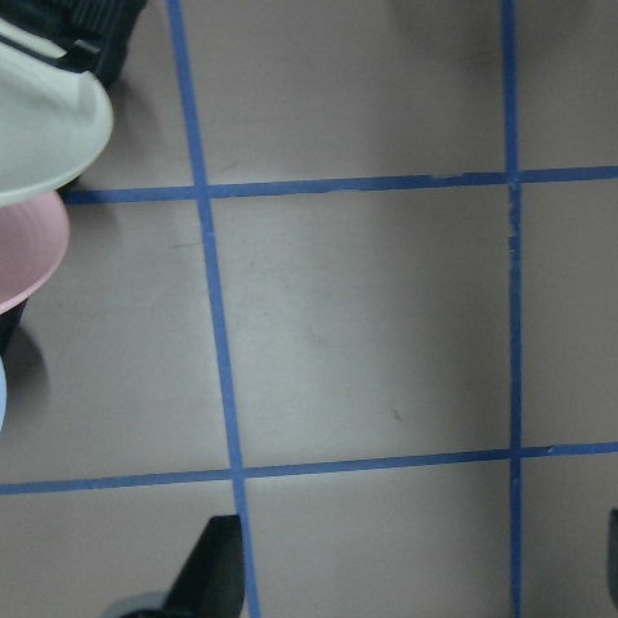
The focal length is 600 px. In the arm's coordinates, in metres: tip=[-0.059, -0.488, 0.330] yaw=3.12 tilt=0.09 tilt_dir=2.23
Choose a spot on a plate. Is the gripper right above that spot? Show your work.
Plate: at (13, 245)
Spot straight below the gripper: (369, 308)
Gap right in the picture ≈ -0.229 m
Gap up in the picture ≈ 0.063 m
Picture right, in the arm's axes = (cos(yaw), sin(yaw)) = (cos(3.12), sin(3.12)) = (-1.000, 0.022)
Picture up, in the arm's axes = (-sin(yaw), cos(yaw)) = (-0.022, -1.000)
Move = gap right × picture right + gap up × picture up = -0.229 × (-1.000, 0.022) + 0.063 × (-0.022, -1.000) = (0.228, -0.068) m
Goal = tip + move = (-0.059, -0.488) + (0.228, -0.068) = (0.169, -0.556) m
Distance to move = √(0.228² + (-0.068)²) = 0.238 m
Lined up (within 0.02 m)? 0.238 ≥ 0.02, so no
